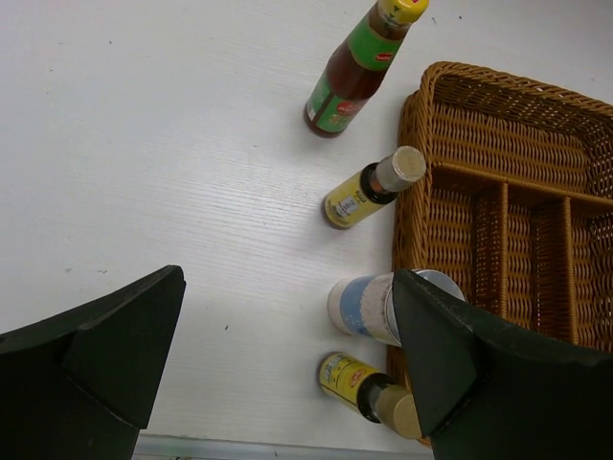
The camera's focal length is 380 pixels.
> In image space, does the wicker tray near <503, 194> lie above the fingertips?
yes
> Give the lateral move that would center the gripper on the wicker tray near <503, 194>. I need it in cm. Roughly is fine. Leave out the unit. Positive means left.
-22
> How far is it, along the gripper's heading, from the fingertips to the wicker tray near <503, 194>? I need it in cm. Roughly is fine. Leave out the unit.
21
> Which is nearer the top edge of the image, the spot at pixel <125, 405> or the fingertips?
the fingertips
